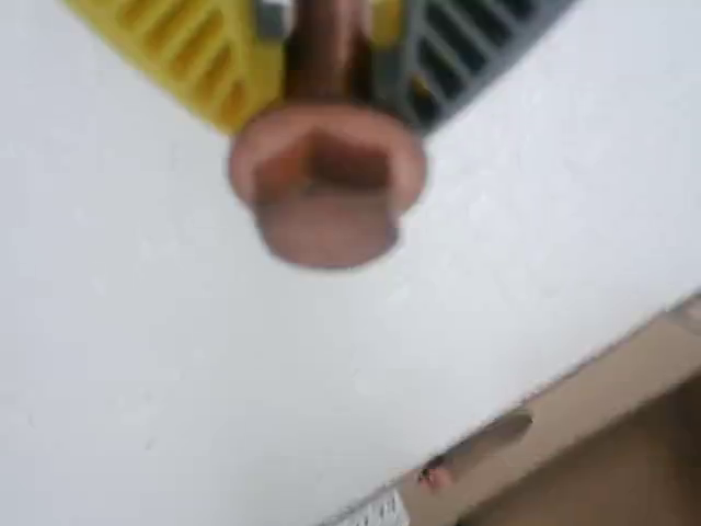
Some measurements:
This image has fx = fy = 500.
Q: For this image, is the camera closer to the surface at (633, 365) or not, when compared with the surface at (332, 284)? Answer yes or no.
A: yes
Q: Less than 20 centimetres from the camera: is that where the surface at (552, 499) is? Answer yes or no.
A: no
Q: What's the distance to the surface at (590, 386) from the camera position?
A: 29.8 centimetres
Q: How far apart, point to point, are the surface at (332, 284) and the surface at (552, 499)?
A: 18.6 centimetres
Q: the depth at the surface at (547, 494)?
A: 29.1 centimetres
